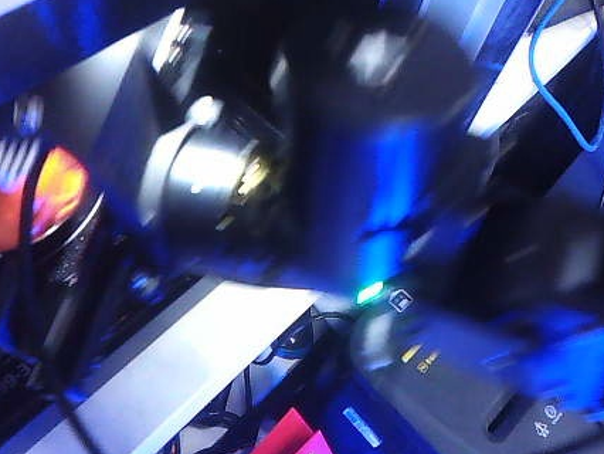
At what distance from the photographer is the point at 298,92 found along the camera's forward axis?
0.621ft

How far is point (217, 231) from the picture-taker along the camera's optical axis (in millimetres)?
241

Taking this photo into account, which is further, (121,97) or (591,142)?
(591,142)

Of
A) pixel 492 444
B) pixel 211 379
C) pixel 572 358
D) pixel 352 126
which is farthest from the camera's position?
pixel 492 444

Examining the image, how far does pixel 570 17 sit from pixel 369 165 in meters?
0.464

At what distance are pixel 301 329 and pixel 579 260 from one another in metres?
0.548

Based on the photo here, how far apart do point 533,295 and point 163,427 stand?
198 millimetres

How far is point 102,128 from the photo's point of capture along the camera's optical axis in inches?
8.04

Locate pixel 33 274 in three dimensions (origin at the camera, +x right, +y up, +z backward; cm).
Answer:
(-9.5, -1.7, -23.5)

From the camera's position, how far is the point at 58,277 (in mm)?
243

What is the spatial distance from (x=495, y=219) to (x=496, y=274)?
23 millimetres

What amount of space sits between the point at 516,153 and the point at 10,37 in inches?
28.50

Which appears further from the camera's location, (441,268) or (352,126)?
(441,268)

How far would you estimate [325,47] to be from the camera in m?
0.200

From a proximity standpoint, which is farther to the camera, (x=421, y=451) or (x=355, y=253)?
(x=421, y=451)

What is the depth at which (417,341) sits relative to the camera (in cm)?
24.4

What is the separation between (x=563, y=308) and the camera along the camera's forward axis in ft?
0.700

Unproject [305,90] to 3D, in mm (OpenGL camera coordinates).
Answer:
(1, 40, -189)

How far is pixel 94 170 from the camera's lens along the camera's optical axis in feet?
0.680

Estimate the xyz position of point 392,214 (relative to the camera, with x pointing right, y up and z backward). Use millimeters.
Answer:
(28, 4, -196)

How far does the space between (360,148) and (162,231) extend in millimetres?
95

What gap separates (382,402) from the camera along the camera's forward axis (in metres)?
0.634

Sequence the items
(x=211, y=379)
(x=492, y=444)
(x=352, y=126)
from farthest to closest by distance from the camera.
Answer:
(x=492, y=444) > (x=211, y=379) > (x=352, y=126)
